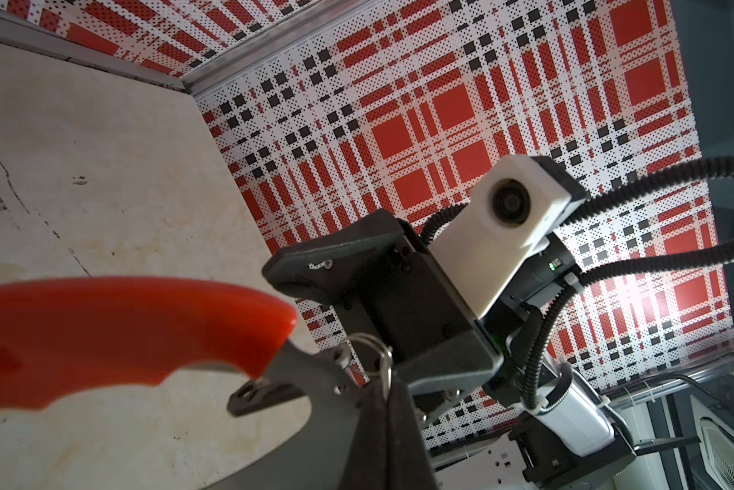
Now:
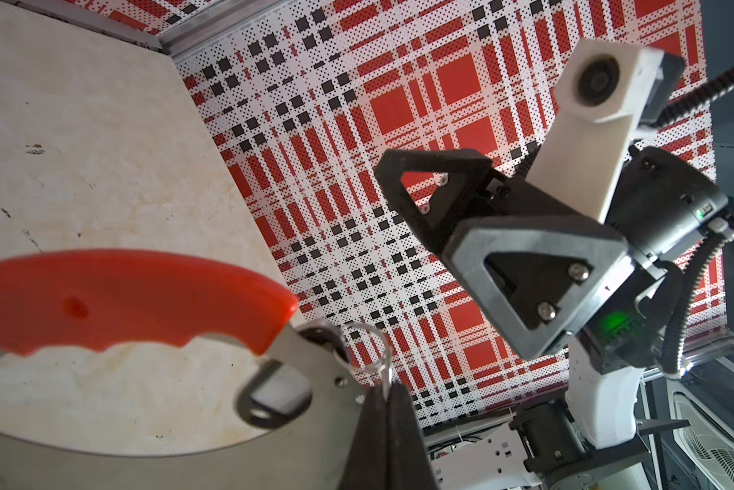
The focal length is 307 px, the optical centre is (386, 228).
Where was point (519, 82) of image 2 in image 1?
[510, 108]
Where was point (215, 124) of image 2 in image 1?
[230, 153]
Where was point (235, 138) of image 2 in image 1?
[248, 166]
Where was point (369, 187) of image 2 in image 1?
[372, 208]
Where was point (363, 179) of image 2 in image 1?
[366, 201]
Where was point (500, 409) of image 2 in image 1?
[507, 428]
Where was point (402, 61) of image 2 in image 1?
[400, 93]
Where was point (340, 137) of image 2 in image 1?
[344, 162]
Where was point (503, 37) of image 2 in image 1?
[493, 67]
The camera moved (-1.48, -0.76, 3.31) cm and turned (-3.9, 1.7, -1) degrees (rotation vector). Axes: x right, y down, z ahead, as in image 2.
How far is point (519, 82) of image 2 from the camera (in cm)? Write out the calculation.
In image 1: (510, 108)
Lens distortion: small, but non-square pixels can throw off triangulation
Depth by eye ≈ 59.9 cm
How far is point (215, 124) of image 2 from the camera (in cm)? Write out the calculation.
In image 1: (230, 153)
Lens distortion: small
Corrected for the turn = (230, 153) rotated by (3.9, -1.7, 1) degrees = (217, 126)
Disparity in x = 217 − 215 = 2 px, too small to triangulate
Depth by eye ≈ 62.2 cm
